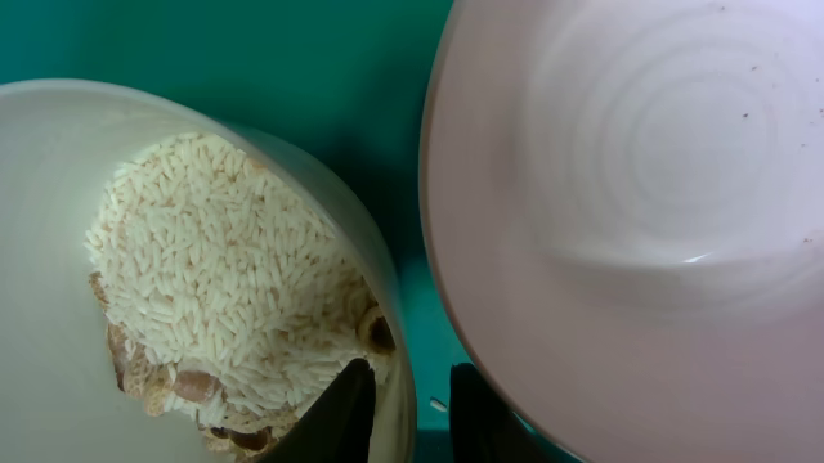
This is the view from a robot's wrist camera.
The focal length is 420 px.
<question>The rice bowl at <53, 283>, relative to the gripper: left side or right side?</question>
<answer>left</answer>
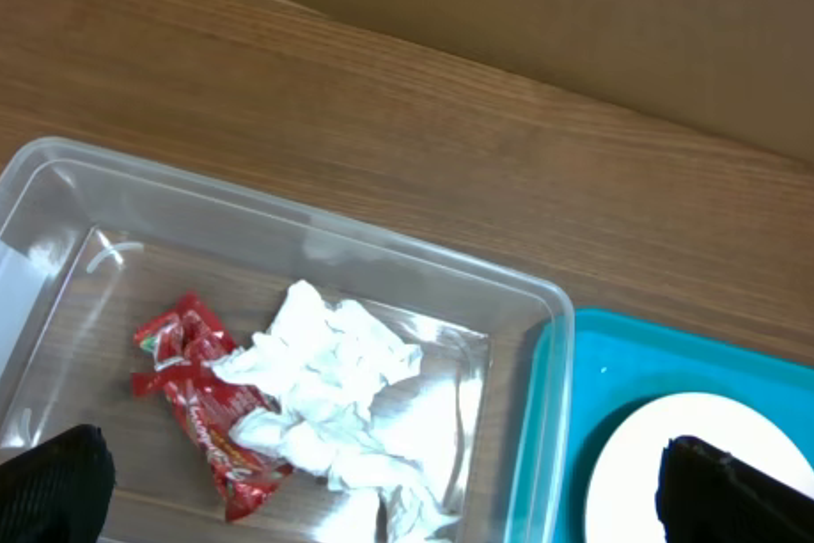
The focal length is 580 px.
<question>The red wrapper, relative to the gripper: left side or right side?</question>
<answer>left</answer>
